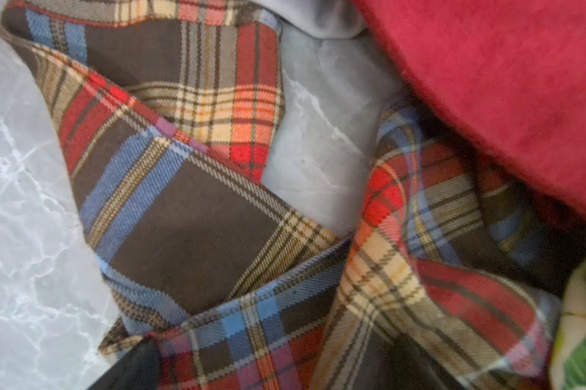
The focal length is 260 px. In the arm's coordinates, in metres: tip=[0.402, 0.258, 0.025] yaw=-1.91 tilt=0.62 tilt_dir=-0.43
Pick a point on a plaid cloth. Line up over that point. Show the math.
Plaid cloth: at (273, 310)
Going straight down, the gripper lands at: (273, 346)
Offset right in the picture ≈ 0.000 m
Offset up in the picture ≈ 0.013 m
Picture right, in the arm's axes = (cos(yaw), sin(yaw)) = (cos(-1.91), sin(-1.91)) = (-0.333, -0.943)
Picture up, in the arm's axes = (-sin(yaw), cos(yaw)) = (0.943, -0.333)
Move = offset right × picture right + offset up × picture up = 0.000 × (-0.333, -0.943) + 0.013 × (0.943, -0.333) = (0.012, -0.004) m
Target = tip + move = (0.402, 0.258) + (0.012, -0.004) = (0.414, 0.254) m
Length of the move = √(0.012² + (-0.004)²) = 0.013 m
Lined up before moving (within 0.02 m)? 0.013 < 0.02, so yes
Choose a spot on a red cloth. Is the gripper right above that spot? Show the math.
Red cloth: at (528, 55)
Going straight down, the gripper lands at: (273, 346)
Offset right in the picture ≈ 0.072 m
Offset up in the picture ≈ 0.087 m
Picture right, in the arm's axes = (cos(yaw), sin(yaw)) = (cos(-1.91), sin(-1.91)) = (-0.333, -0.943)
Picture up, in the arm's axes = (-sin(yaw), cos(yaw)) = (0.943, -0.333)
Move = offset right × picture right + offset up × picture up = 0.072 × (-0.333, -0.943) + 0.087 × (0.943, -0.333) = (0.058, -0.097) m
Target = tip + move = (0.402, 0.258) + (0.058, -0.097) = (0.460, 0.161) m
Length of the move = √(0.058² + (-0.097)²) = 0.113 m
Lined up (within 0.02 m)? 0.113 ≥ 0.02, so no
